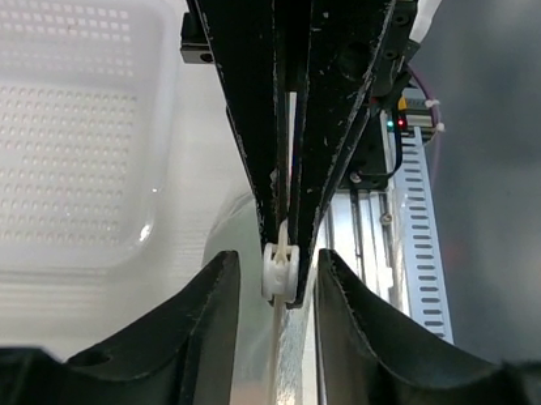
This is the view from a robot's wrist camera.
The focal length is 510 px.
Compare pixel [350, 82] with pixel [471, 332]: which one is closer to the camera?

pixel [350, 82]

I'd like to know the distance between pixel [13, 153] and pixel [471, 332]. Use cm.

47.6 centimetres

For this photo, is pixel [382, 259] or pixel [378, 55] closer to the camera?

pixel [378, 55]

What's the depth of pixel [451, 258] in this frame (cm)?

51.1 centimetres

Is pixel [13, 153] further away from the camera than pixel [196, 389]? Answer yes or no.

yes

